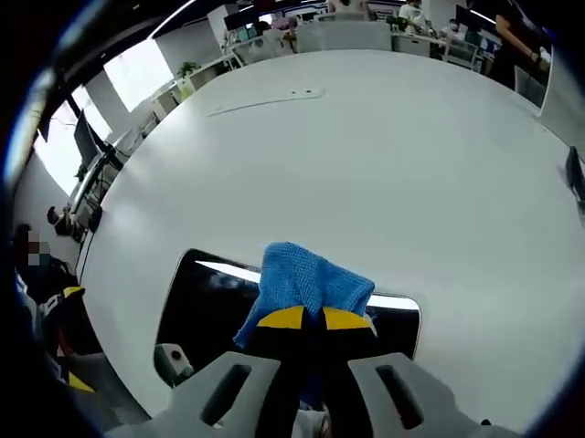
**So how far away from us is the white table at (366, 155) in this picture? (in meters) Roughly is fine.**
0.20

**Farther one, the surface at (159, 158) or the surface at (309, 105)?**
surface at (159, 158)

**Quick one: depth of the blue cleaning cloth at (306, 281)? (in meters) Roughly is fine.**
0.11

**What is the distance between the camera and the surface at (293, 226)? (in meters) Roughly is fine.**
0.18

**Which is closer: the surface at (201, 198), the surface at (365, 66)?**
surface at (201, 198)

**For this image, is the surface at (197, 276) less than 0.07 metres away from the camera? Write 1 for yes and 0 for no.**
0

